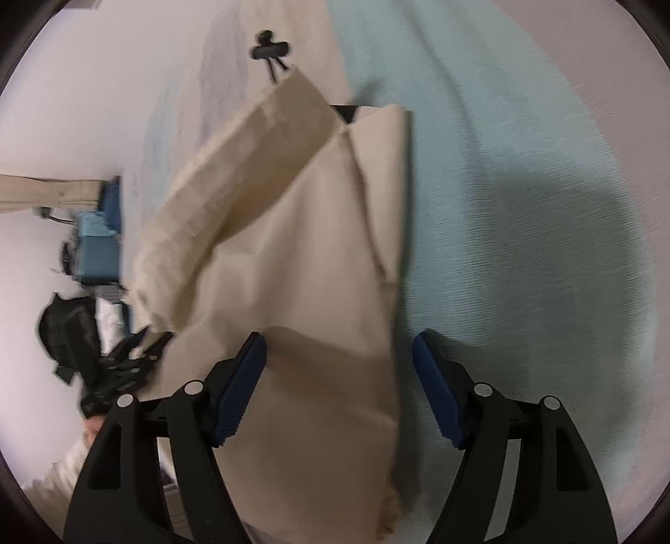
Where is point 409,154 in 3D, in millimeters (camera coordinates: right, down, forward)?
(36, -63, 124)

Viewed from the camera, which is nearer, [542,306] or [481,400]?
[481,400]

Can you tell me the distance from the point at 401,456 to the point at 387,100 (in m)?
0.215

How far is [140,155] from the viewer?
1.984 feet

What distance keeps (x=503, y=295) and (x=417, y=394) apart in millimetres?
65

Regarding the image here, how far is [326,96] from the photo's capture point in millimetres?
163

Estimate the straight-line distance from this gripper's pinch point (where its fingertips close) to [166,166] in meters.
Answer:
0.550

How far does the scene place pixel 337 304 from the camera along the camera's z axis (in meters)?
0.118

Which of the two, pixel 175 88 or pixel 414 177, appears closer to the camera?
pixel 414 177

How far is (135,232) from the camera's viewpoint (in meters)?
0.628

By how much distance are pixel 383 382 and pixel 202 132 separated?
400 millimetres

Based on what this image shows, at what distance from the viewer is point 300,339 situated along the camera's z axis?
4.69 inches

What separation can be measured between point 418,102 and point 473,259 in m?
0.095

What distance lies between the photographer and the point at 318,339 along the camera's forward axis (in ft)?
0.387

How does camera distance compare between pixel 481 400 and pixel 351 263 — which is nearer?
pixel 481 400

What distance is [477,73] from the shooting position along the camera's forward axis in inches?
3.85

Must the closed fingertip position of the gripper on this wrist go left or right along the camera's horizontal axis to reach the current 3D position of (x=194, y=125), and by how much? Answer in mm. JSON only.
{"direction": "left", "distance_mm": 250}

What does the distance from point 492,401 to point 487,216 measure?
0.259ft

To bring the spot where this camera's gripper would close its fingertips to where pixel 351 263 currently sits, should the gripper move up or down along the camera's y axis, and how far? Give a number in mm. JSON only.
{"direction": "up", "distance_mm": 41}

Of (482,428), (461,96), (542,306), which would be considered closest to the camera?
(482,428)

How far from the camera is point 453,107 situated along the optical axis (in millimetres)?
109

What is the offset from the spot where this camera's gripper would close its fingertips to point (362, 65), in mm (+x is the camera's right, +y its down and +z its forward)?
(14, -189, 14)

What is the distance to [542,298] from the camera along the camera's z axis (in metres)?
0.086

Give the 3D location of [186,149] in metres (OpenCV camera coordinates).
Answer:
(-0.268, -0.214, 0.348)

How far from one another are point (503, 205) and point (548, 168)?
0.103ft

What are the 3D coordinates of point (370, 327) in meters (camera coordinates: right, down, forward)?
(0.013, 0.025, 0.115)

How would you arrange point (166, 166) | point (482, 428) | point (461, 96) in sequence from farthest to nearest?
point (166, 166), point (461, 96), point (482, 428)
